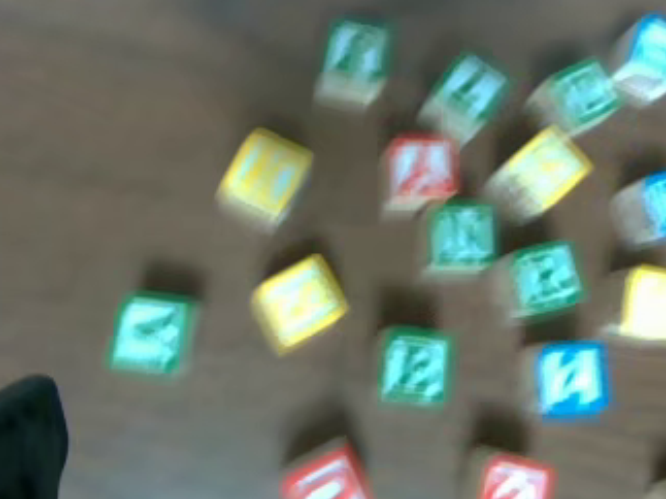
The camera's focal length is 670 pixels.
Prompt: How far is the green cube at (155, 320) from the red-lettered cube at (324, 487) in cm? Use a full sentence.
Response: The Euclidean distance from the green cube at (155, 320) to the red-lettered cube at (324, 487) measures 10.0 cm.

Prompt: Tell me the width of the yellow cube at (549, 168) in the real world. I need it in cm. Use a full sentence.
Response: The physical width of the yellow cube at (549, 168) comes out to 3.0 cm.

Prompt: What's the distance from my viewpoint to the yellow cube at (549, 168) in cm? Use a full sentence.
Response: The yellow cube at (549, 168) lies at roughly 32.8 cm from the camera.

